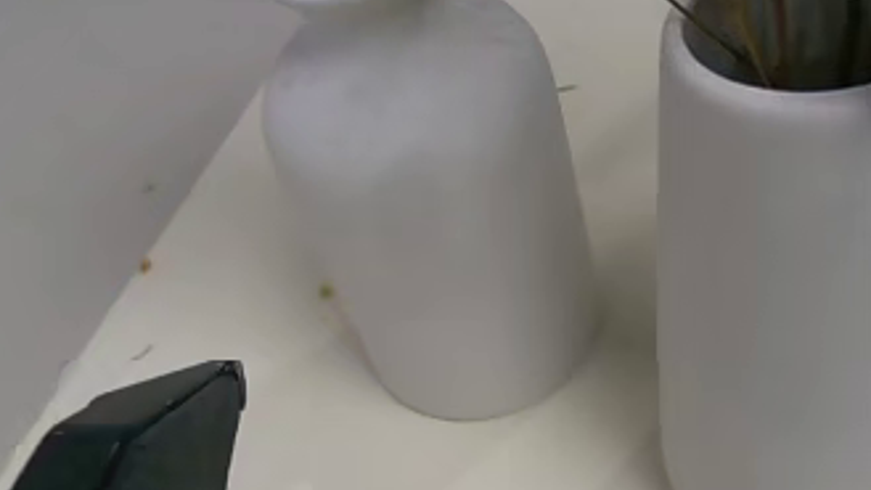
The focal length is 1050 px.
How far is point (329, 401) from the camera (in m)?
0.31
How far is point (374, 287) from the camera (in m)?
0.26
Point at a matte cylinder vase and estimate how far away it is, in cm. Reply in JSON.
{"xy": [414, 117], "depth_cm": 23.1}
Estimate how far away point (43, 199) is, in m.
0.41
